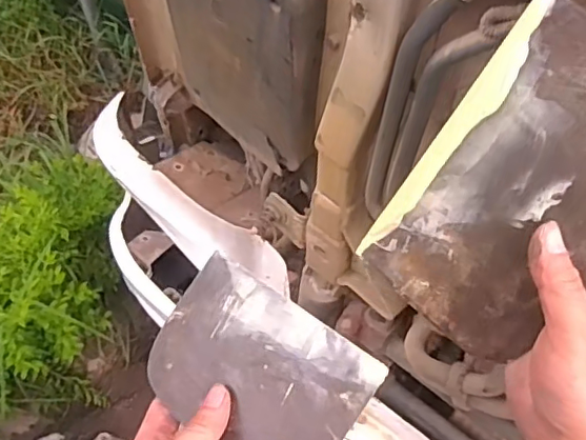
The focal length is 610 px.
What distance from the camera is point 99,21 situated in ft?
8.30

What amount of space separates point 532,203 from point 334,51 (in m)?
0.44

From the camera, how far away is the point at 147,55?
3.516 ft

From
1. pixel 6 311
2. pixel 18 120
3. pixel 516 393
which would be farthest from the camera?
pixel 18 120

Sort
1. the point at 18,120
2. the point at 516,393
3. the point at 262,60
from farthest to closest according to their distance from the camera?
the point at 18,120 → the point at 262,60 → the point at 516,393

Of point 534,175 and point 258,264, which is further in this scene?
point 258,264

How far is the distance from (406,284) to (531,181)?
10.3 cm

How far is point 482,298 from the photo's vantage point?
35.5 centimetres

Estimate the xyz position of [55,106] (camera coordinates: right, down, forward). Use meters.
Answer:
(-1.006, -0.479, 2.655)

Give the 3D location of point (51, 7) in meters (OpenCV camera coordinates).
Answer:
(-1.006, -0.883, 2.616)

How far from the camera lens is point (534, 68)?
0.30 m

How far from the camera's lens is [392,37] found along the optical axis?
563mm

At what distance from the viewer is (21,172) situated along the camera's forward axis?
2.29 metres

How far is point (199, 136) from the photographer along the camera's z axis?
4.443 ft

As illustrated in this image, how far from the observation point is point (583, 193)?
30.4 cm

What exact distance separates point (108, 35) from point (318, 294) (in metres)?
1.92

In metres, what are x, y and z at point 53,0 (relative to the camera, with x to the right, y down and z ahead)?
(-0.991, -0.908, 2.600)

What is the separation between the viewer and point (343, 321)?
3.340 ft

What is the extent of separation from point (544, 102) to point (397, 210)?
0.11 metres

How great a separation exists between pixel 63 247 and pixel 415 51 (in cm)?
165.9

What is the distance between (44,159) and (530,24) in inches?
84.89

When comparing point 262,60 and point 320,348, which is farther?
point 262,60

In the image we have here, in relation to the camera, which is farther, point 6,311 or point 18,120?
point 18,120
